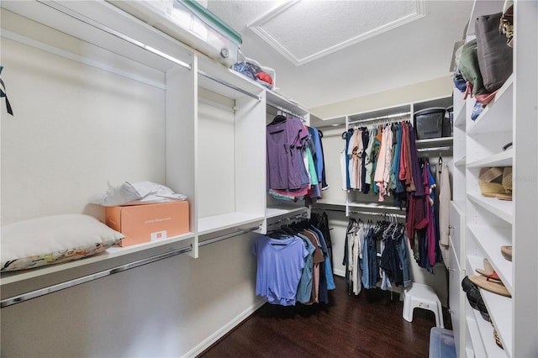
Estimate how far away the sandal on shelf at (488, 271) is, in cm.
92.5
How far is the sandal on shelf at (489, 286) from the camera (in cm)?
80.2
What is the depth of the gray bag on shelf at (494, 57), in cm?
69.0
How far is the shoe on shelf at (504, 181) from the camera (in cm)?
91.2
